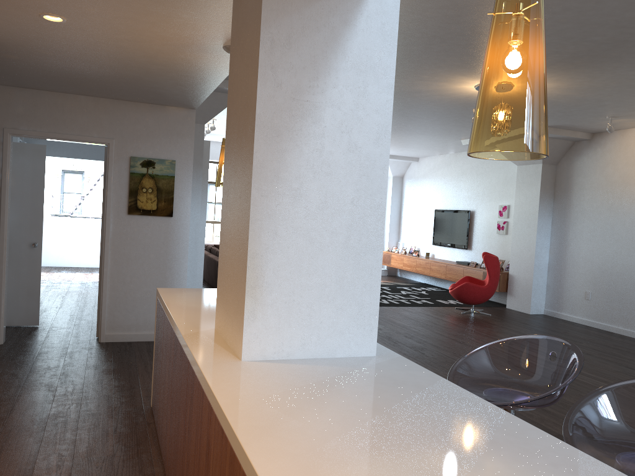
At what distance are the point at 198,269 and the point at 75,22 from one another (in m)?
5.02

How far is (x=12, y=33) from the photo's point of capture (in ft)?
11.6

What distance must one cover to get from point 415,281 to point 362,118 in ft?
37.0

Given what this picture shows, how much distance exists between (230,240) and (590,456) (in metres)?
1.63

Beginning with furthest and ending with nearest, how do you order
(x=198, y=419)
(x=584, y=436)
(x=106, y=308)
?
(x=106, y=308) > (x=198, y=419) > (x=584, y=436)

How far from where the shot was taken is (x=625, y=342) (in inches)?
292

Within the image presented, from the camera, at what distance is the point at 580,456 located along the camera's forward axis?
1479 millimetres

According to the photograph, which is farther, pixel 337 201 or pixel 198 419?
pixel 337 201

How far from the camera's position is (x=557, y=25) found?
4.13 meters

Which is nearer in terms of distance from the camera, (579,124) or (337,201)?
(337,201)

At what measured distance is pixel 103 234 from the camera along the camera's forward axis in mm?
5651

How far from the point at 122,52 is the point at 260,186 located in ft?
7.42

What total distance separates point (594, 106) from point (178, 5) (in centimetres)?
568

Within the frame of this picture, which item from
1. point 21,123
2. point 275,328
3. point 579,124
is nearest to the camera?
point 275,328

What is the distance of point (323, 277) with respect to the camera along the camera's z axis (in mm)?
2303

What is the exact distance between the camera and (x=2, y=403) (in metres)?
3.87

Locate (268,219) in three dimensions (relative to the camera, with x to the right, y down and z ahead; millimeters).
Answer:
(-195, -73, 2203)

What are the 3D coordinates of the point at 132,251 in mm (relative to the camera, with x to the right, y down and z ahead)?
(-1938, 146, 5759)

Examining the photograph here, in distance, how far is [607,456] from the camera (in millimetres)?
1662

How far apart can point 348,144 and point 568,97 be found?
5.06 m

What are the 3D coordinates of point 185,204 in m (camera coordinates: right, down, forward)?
(-1.42, -0.36, 5.92)

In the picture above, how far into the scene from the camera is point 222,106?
7024 mm

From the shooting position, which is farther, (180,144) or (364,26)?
(180,144)
